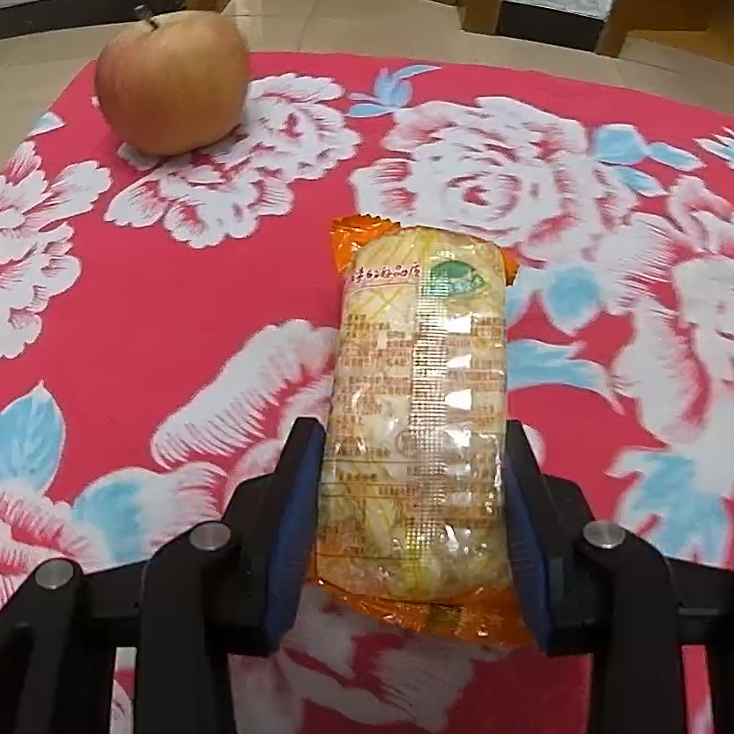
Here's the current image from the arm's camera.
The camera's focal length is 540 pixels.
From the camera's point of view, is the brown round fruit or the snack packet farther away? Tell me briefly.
The brown round fruit is the more distant one.
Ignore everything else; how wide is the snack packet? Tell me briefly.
37 millimeters wide.
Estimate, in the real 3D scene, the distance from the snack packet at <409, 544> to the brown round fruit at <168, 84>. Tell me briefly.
Around 188 millimeters, point to point.
